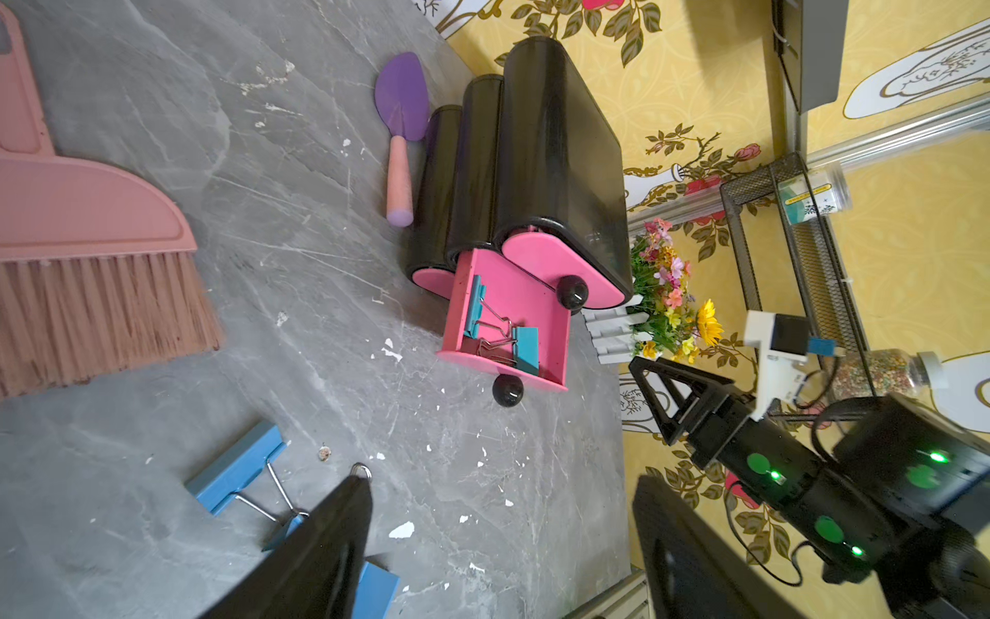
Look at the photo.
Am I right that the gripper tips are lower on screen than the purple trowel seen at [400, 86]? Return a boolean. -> True.
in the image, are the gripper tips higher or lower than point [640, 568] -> In the image, the gripper tips appear higher than point [640, 568].
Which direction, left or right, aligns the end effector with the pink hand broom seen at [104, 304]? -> Left, as far as I can tell.
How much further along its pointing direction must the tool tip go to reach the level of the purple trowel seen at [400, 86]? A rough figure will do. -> Still 39 cm.
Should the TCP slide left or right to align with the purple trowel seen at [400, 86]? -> Left, no doubt.
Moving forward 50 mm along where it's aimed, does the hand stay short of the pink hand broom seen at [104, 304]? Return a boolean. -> True
